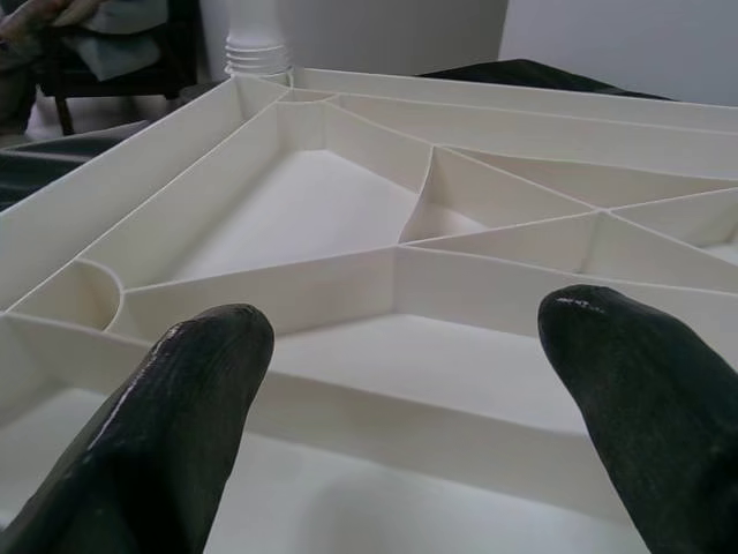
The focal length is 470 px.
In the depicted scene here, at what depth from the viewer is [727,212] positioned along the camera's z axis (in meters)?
0.20

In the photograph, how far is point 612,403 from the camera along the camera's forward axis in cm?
7.7

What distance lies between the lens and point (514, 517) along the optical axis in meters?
0.12

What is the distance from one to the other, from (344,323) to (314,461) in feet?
0.19

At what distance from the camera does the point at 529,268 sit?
0.16 metres

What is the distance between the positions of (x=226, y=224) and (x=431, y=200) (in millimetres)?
104

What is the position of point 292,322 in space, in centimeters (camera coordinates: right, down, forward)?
(-2.8, 1.9, 17.1)

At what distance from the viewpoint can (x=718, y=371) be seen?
64 millimetres

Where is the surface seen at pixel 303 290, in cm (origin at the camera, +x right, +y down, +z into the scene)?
(-2.3, 0.7, 16.6)

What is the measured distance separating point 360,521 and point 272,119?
0.24 meters

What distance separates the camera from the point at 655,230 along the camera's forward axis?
0.20 meters

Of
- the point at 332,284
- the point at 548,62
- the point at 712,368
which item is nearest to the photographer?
the point at 712,368

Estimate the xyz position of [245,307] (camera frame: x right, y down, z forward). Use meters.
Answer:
(-0.026, 0.008, 0.096)

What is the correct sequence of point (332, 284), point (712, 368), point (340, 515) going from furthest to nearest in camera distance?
point (332, 284)
point (340, 515)
point (712, 368)

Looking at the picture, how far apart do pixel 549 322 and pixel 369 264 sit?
8.0 cm

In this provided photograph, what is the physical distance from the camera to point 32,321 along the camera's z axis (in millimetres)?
133

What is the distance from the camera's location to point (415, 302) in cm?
17.6

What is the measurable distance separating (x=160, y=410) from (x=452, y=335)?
125 millimetres

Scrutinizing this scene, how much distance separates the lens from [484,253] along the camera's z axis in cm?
18.1

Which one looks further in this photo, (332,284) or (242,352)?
(332,284)

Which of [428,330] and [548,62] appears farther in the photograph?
[548,62]

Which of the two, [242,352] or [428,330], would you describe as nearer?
[242,352]
